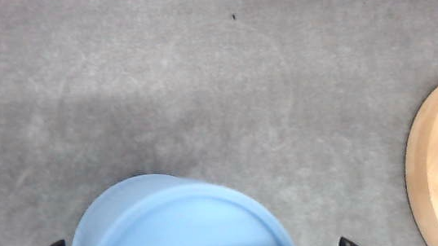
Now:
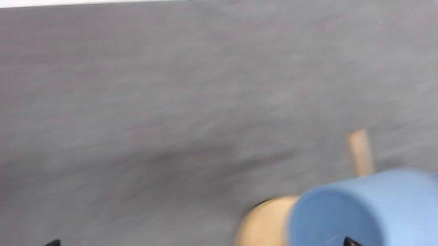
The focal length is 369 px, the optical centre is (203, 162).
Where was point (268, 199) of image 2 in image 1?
out of view
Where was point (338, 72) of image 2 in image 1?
out of view
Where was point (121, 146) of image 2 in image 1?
out of view
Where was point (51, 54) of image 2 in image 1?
out of view
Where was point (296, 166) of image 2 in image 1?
out of view
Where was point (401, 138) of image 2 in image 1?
out of view
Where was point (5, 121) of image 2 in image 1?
out of view
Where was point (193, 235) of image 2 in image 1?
[337, 105]
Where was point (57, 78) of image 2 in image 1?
out of view
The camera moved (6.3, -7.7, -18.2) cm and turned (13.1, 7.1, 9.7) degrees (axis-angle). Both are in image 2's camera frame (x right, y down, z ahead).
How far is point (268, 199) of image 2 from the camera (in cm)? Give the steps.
In image 1: out of view, so can't triangulate
Depth ≈ 47.5 cm
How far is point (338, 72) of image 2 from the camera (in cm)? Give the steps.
In image 1: out of view, so can't triangulate
Depth ≈ 61.2 cm
